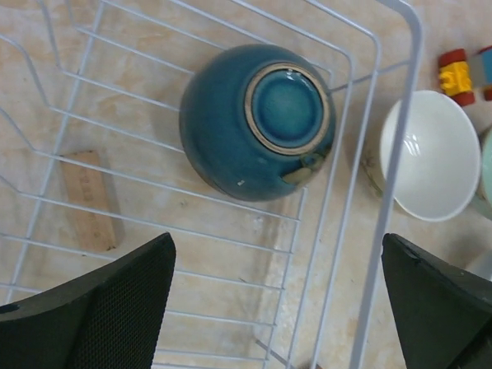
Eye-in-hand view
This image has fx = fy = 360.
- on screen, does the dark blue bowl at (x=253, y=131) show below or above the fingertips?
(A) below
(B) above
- B
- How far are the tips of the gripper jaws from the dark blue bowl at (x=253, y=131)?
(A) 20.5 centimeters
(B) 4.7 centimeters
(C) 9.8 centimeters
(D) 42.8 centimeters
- C
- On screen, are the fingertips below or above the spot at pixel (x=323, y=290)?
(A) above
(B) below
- A
